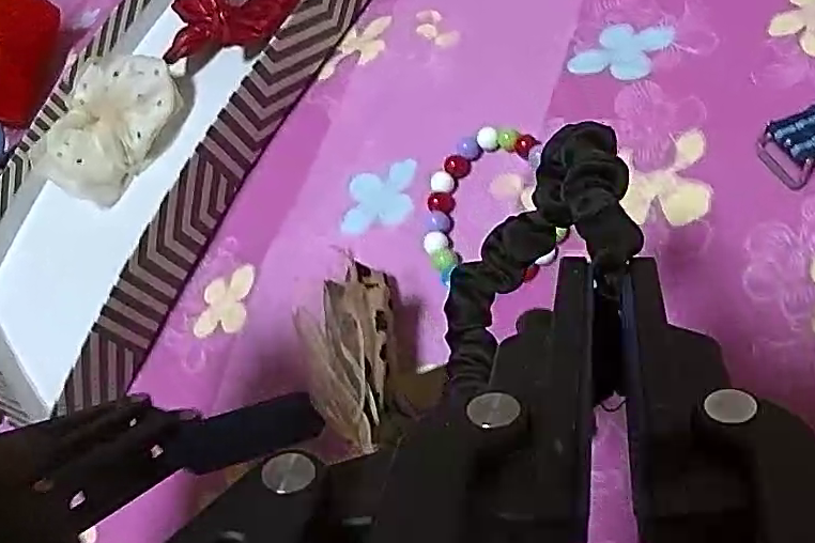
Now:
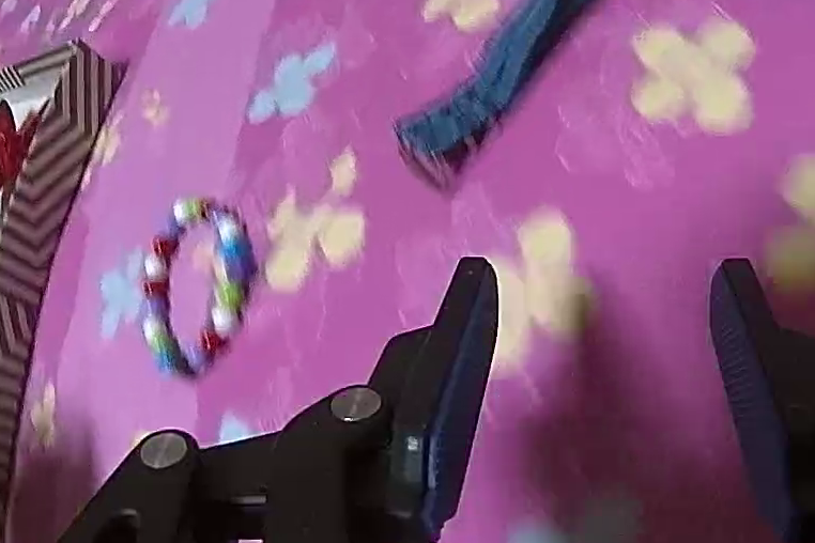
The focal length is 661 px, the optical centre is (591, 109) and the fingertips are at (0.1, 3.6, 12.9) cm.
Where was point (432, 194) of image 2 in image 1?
[784, 190]
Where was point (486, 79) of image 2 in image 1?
out of view
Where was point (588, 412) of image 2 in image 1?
out of view
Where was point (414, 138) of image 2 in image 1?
[784, 141]
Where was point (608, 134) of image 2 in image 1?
out of view
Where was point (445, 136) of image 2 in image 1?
[807, 146]
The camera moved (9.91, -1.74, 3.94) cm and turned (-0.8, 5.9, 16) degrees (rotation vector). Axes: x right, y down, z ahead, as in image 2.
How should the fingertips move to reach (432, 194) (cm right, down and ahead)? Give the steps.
Match in image 1: (784, 190)
Lens distortion: small
With the camera's turn undone = (784, 190) rotated by (0.8, -5.9, -16) degrees = (726, 133)
Parallax in x = 726 - 432 = 294 px
Pixels from centre = 726 - 591 = 135 px
Depth = (focal length * move right - pixels from centre * move ahead) / parallax = (661 * 9.91 - 135 * 3.94) / 294 = (6550.51 - 531.9) / 294 = 6018.61 / 294 = 20.5 cm
Right of the camera = (x - centre x) * depth / focal length = (432 - 591) * 20.5 / 661 = -4.9 cm
Down from the camera = (y - centre y) * depth / focal length = (194 - 109) * 20.5 / 661 = 2.6 cm
Offset = (right, down, depth) - fingertips = (-4.9, 2.6, 20.5) - (0.1, 3.6, 12.9) = (-5.0, -1.0, 7.6) cm
Would closing now pinch that exact spot? no
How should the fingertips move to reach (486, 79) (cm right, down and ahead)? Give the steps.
Match in image 1: out of view, so can't triangulate
Estimated depth ~ 20.4 cm
Right of the camera = (x - centre x) * depth / focal length = (486 - 591) * 20.4 / 661 = -3.2 cm
Down from the camera = (y - centre y) * depth / focal length = (79 - 109) * 20.4 / 661 = -0.9 cm
Offset = (right, down, depth) - fingertips = (-3.2, -0.9, 20.4) - (0.1, 3.6, 12.9) = (-3.3, -4.5, 7.5) cm
Would closing now pinch that exact spot? no
